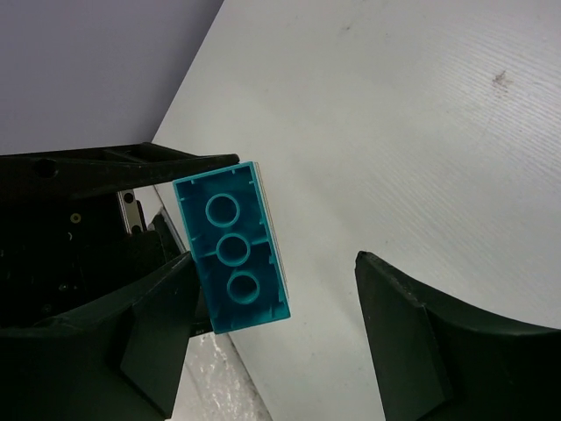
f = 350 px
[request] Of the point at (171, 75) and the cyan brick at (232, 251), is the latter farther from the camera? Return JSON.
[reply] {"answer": false}
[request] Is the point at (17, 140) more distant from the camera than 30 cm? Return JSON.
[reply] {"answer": true}
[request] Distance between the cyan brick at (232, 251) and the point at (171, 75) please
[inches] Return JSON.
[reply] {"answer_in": 25.8}
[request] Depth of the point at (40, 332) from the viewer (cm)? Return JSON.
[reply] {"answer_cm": 5.9}
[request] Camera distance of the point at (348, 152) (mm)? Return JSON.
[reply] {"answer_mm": 395}
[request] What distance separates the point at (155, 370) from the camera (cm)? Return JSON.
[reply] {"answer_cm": 9.6}
